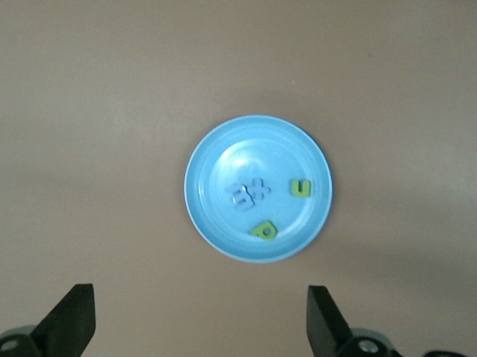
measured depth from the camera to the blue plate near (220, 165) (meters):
0.513
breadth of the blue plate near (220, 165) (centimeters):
20.0
